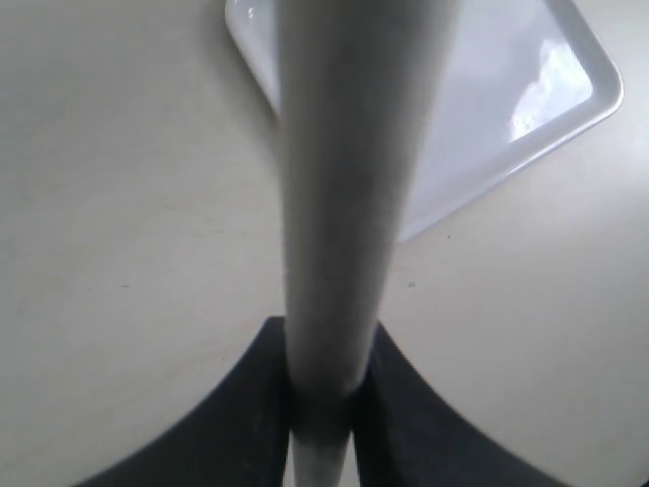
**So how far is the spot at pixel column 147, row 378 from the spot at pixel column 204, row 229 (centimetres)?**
about 8.6 cm

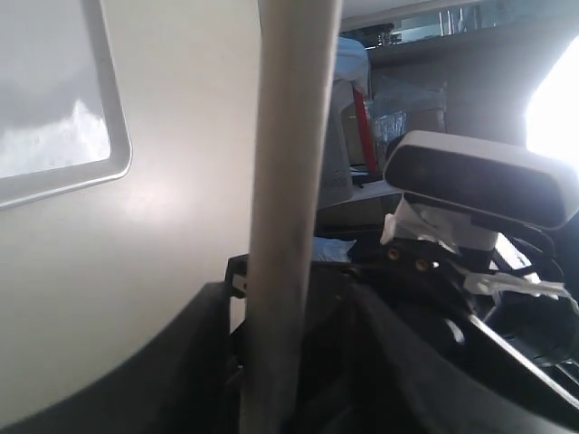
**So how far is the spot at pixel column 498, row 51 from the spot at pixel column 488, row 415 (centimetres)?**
about 253.5 cm

